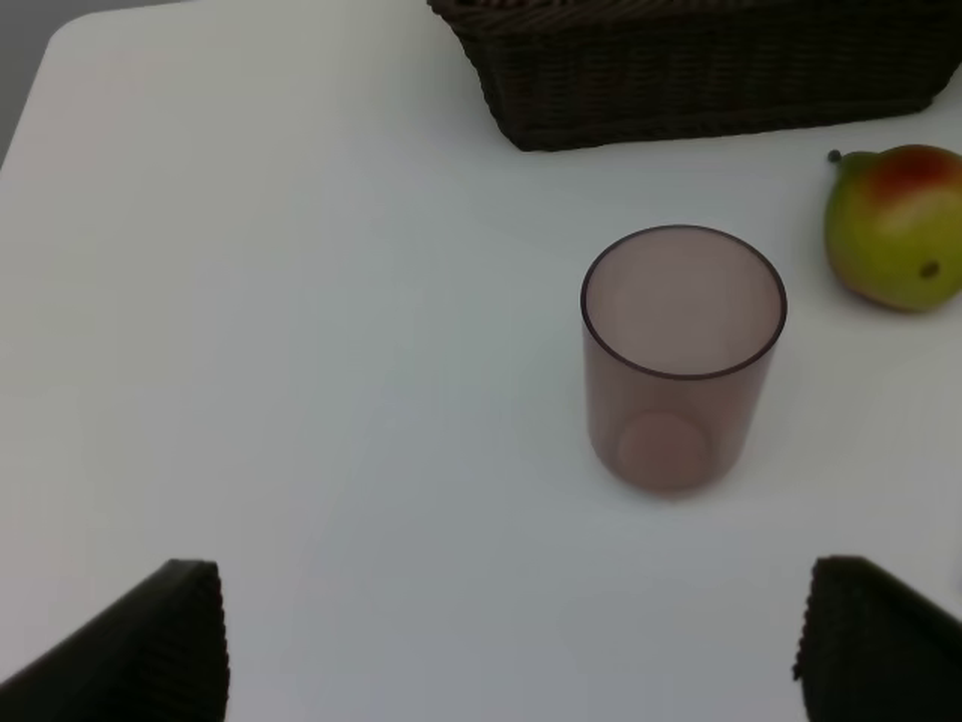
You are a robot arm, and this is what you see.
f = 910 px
Tap the mango on its left side, camera view. Does the mango end up closer or farther, relative to the cup? -> farther
Which direction in the picture, left or right, would the mango travel if it were pushed directly toward the gripper? -> left
Which side of the cup do I put my fingers on to slide it farther from the gripper, left or right, in the camera view? -> left
